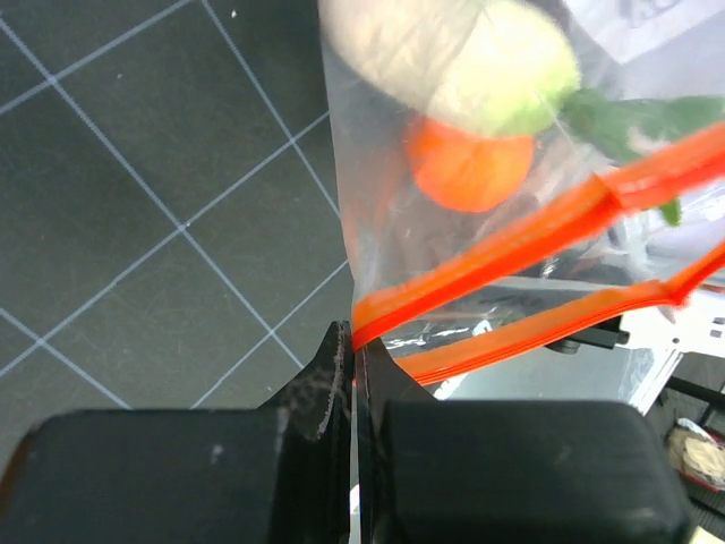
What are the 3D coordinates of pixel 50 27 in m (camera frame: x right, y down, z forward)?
(-0.172, -0.135, 0.242)

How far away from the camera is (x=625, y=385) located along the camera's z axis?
76.1cm

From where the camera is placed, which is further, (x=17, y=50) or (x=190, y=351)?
(x=190, y=351)

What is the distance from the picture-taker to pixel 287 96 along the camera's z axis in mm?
324

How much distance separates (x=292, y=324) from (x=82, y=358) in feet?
0.49

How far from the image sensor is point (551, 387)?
61.9cm

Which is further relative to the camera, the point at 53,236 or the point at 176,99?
the point at 176,99

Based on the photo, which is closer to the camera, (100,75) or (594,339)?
(100,75)

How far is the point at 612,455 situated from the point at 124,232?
1.010 feet

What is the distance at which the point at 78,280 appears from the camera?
0.902 feet

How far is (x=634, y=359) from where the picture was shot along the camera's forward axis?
2.492 ft

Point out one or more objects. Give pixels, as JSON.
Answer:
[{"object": "orange-red zipper", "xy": [510, 243]}]

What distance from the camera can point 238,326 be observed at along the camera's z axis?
1.122ft

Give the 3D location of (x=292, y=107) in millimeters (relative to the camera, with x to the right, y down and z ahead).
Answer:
(-52, -124, 328)

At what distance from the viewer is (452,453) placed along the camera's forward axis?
0.03 metres

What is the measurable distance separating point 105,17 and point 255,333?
227 mm

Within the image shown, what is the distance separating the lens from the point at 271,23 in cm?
30.7

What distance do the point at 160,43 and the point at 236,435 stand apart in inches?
12.13
